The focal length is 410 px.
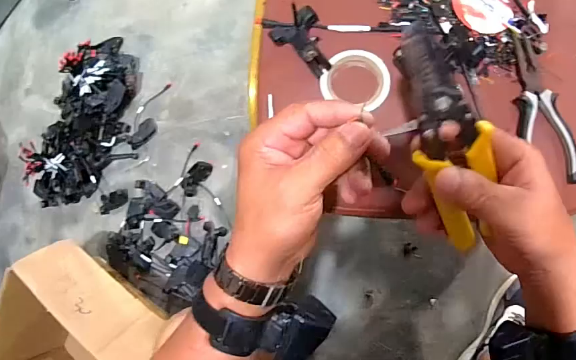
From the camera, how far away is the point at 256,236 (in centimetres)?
26.6

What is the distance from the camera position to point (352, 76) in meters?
0.381

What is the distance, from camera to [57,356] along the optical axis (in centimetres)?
82.4

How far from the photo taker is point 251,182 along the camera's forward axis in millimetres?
266

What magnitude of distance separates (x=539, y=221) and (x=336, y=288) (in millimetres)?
625

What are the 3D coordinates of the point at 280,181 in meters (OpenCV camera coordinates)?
(-0.005, 0.001, 0.250)

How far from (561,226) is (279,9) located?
0.336 metres

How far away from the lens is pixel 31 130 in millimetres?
1015

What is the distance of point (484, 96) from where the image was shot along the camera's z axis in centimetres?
35.4

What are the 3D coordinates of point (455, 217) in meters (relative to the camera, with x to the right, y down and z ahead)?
(0.114, 0.026, 0.265)

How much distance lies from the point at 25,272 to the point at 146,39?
2.033 feet

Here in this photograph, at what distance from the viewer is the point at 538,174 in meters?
0.236

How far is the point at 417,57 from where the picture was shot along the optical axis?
14.57 inches

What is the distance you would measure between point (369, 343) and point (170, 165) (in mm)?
575

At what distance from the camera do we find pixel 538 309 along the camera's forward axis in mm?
256

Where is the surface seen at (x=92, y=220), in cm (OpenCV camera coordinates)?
(-47.8, 9.7, 92.0)
